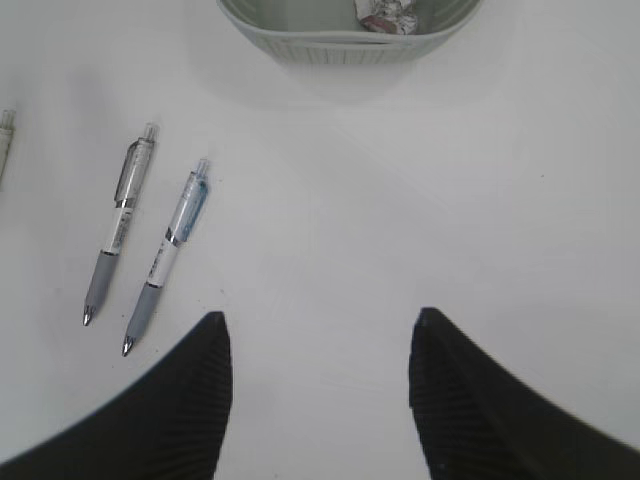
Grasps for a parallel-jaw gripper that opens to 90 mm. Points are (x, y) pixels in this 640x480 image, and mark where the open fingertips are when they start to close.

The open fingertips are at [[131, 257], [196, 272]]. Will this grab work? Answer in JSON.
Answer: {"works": true}

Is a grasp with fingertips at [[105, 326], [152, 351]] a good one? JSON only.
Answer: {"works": false, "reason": "off_balance"}

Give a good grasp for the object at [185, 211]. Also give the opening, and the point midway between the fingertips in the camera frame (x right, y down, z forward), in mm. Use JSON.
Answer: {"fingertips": [[143, 252], [187, 270]], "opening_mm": 34, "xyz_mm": [-113, 29, 354]}

